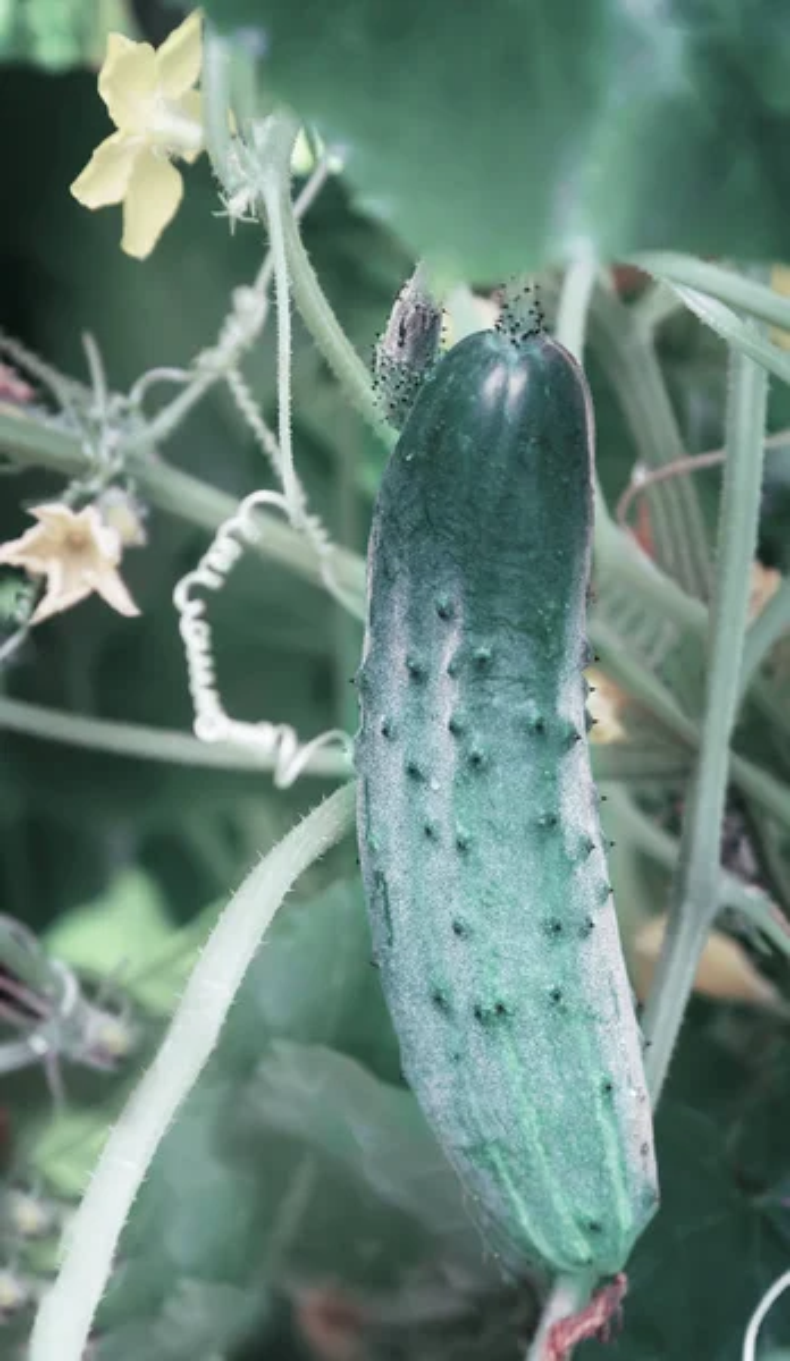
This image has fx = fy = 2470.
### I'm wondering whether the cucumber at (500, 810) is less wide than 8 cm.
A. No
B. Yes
B

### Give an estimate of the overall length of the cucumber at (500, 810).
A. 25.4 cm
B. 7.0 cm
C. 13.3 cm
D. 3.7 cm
C

